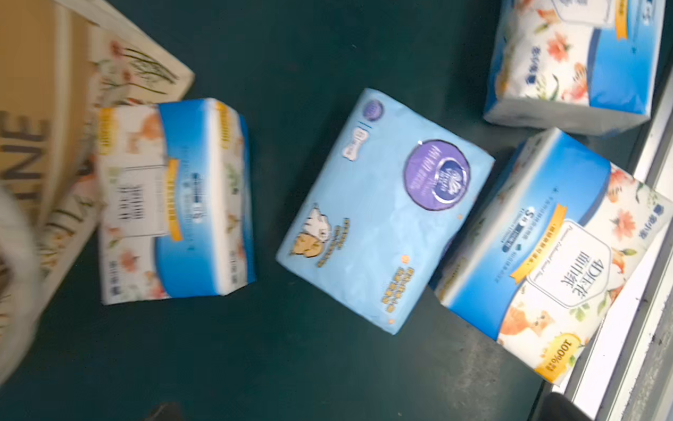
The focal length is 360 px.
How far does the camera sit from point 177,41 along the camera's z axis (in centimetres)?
32.1

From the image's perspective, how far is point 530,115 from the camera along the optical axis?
0.258 meters

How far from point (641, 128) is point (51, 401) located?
21.77 inches

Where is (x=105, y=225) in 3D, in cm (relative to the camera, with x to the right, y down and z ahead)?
(-15.6, 0.9, 25.5)

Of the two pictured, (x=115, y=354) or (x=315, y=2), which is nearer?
(x=315, y=2)

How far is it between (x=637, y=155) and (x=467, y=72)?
0.152 m

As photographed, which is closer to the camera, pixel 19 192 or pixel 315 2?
pixel 19 192

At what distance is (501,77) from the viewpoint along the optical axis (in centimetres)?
23.5

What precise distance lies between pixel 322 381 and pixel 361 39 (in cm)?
27.6

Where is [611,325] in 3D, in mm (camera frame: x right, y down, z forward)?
(224, 87, 281)

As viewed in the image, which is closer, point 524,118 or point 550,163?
point 550,163

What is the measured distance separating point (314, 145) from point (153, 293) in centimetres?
15.8

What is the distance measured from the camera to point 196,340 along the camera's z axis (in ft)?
1.064

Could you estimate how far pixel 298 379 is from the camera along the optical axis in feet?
1.031

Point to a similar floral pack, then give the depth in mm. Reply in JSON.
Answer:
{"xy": [174, 198], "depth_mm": 247}

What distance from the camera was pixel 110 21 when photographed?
25.3cm

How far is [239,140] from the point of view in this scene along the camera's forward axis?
28.4 cm

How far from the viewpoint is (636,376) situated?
0.912 ft
